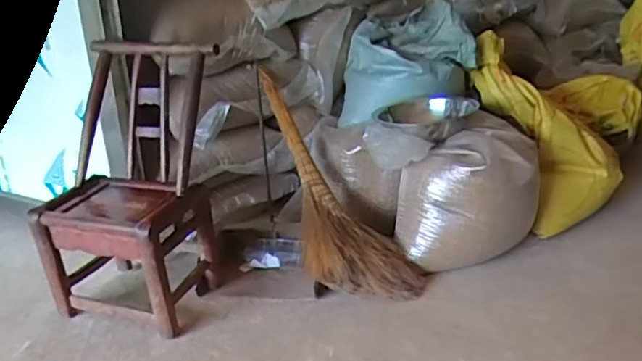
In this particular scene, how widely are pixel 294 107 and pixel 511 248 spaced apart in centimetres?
79.5

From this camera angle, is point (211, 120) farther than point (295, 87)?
No

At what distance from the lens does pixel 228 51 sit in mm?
1588

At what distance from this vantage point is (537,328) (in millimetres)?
1261

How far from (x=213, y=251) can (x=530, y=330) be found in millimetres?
791

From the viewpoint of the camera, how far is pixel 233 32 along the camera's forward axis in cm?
157.9

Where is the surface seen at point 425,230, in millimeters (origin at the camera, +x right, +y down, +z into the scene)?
(273, 131, 1448)

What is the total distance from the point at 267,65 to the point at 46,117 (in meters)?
0.72

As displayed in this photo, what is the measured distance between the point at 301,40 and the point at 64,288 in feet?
3.22

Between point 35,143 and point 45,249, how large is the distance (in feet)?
2.12

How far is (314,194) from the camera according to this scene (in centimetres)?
151.5

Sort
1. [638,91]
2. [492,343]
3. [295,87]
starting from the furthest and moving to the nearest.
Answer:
[638,91]
[295,87]
[492,343]

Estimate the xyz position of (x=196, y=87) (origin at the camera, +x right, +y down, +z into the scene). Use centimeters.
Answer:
(-28.7, -21.5, 128.3)

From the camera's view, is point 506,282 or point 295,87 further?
point 295,87

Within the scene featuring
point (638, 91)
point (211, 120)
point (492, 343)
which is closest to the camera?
point (492, 343)

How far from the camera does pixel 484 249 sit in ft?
4.93

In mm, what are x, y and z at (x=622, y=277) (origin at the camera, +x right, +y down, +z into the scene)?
(787, 253, 1451)

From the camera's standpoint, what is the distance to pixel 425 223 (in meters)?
1.44

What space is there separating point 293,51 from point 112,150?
622 mm

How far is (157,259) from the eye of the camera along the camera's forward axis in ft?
3.96

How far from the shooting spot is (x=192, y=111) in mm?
1300

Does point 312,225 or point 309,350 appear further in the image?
point 312,225

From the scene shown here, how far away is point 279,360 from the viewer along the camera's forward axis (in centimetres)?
119.8
